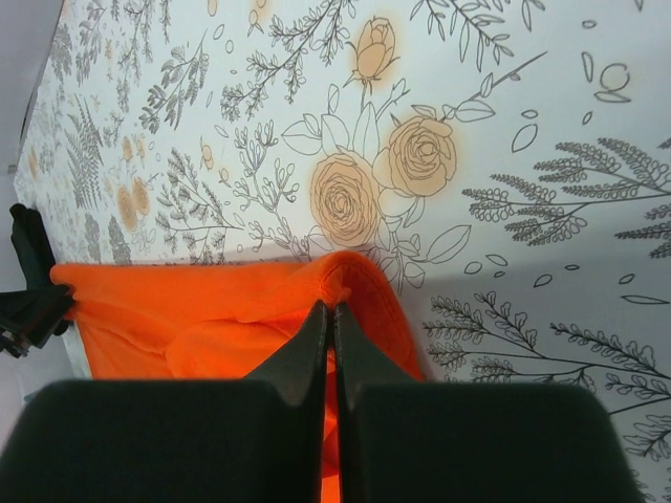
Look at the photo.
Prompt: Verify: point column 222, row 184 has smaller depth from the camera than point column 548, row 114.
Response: No

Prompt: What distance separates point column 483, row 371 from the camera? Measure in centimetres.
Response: 13.8cm

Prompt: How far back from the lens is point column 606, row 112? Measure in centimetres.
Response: 9.7cm

